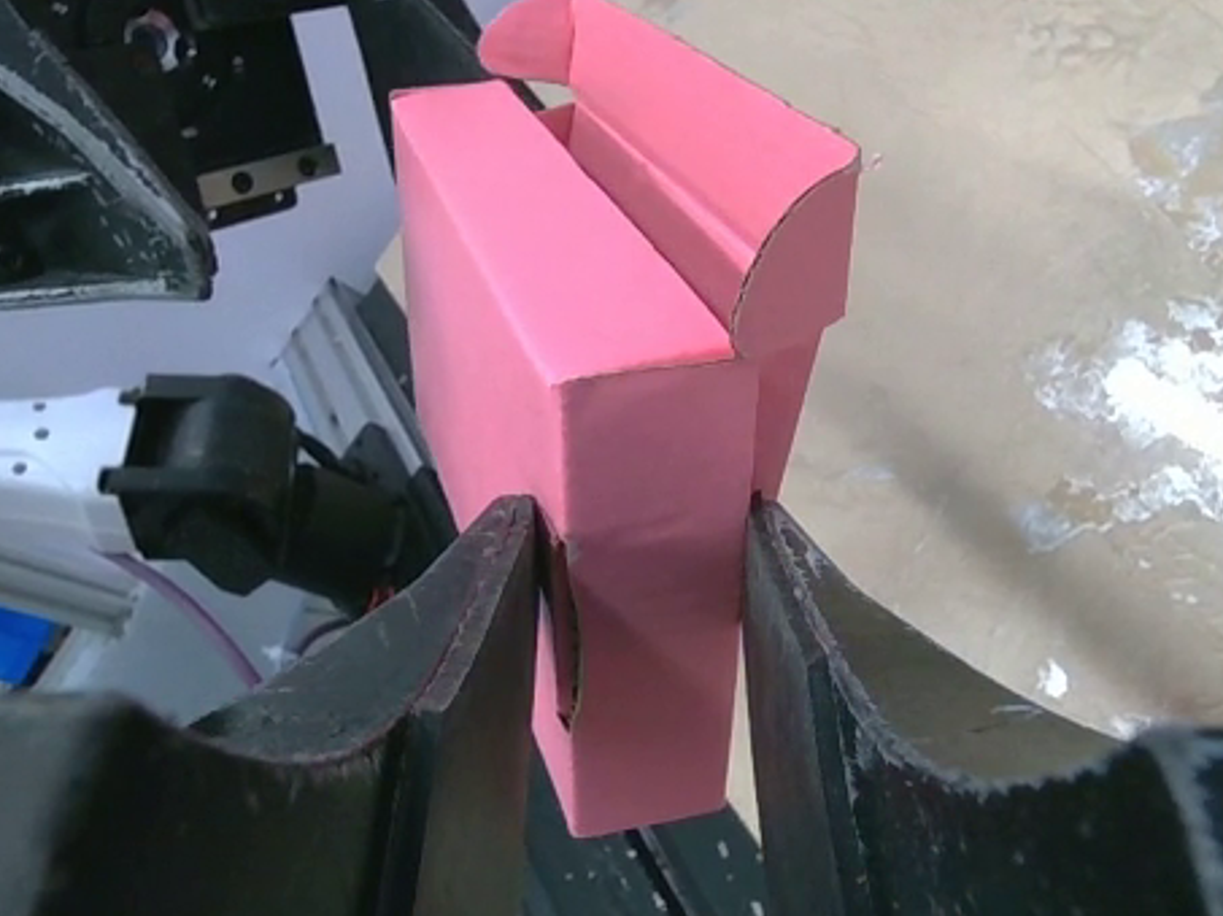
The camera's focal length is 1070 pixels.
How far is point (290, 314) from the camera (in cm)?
79.7
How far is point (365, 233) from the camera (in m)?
0.785
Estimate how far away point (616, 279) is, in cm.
13.8
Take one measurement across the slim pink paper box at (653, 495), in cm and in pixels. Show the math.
Actual size ≈ 14.3 cm
Opposite edges: (615, 7), (679, 817)
Apparent size = √((679 − 615)² + (817 − 7)²) = 813 px
